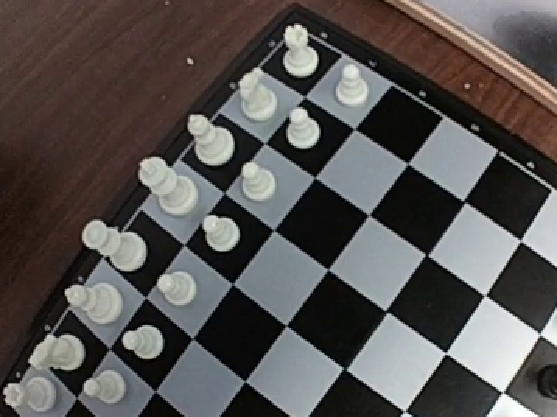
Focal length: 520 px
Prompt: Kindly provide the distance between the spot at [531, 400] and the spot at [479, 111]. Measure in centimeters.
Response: Somewhere around 15 cm.

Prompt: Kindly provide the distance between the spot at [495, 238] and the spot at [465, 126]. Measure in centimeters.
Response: Somewhere around 6 cm.

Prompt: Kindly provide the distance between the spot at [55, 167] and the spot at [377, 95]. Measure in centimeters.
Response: Somewhere around 19 cm.

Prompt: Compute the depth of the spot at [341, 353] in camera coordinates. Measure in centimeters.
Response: 22 cm.

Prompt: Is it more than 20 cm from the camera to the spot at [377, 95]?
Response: yes

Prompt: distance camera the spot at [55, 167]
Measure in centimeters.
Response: I'd say 30 cm.

